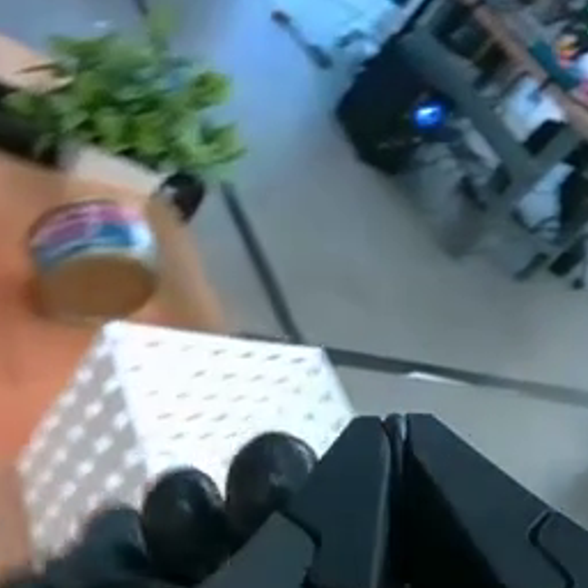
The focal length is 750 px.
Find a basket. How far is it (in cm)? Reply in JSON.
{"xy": [189, 419], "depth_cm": 44.0}
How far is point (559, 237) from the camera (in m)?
3.742
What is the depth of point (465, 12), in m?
3.799
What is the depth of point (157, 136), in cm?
53.6
